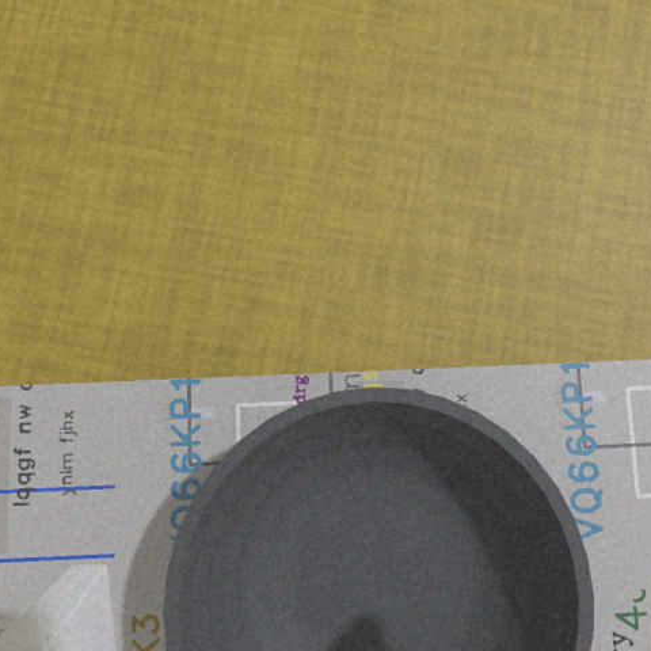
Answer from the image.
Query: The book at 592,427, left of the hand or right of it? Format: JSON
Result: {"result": "right"}
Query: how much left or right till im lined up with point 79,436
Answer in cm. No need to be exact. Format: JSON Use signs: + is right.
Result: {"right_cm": -7}
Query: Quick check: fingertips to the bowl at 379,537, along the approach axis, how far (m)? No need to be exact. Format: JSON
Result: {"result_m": 0.06}
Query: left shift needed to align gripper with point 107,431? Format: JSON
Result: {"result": true}
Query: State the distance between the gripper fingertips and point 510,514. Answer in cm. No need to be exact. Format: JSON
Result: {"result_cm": 6}
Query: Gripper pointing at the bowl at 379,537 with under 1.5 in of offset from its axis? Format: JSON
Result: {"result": true}
